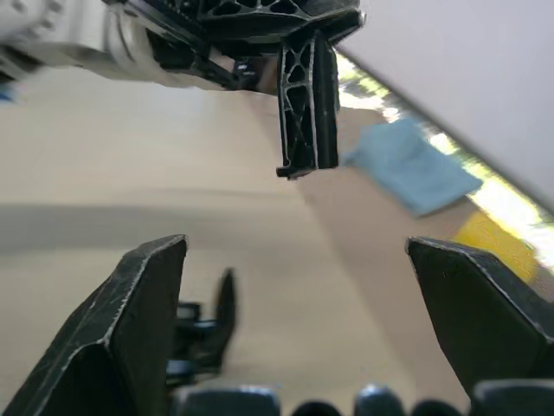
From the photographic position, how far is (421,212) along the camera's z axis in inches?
20.59

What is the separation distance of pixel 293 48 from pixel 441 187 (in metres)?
0.493

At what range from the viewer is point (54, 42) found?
195 millimetres

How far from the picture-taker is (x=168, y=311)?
3.29 inches

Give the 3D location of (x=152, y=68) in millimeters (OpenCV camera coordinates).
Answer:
(-73, -83, 200)

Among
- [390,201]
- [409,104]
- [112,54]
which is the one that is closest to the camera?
[112,54]

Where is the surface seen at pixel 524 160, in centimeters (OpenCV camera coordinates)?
(46.0, -8.7, 61.8)

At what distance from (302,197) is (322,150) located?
0.335 meters

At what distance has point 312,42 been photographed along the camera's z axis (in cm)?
13.8

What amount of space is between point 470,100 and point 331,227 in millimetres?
488

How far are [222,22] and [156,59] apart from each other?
0.208 ft

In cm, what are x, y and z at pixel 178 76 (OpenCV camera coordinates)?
(-5.8, -7.9, 20.2)

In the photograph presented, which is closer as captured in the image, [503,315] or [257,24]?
[503,315]

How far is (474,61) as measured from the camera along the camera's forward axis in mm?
689

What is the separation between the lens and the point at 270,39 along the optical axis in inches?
5.75

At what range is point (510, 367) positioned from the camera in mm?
64

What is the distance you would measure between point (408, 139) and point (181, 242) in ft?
1.954

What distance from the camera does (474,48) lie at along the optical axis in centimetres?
68.8

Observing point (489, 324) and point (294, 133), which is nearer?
point (489, 324)

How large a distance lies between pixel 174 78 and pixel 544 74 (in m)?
0.680

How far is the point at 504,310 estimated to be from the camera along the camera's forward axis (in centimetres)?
6.5

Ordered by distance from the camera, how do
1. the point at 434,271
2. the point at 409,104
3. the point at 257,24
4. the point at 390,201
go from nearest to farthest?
the point at 434,271
the point at 257,24
the point at 390,201
the point at 409,104

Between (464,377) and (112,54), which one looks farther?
(112,54)
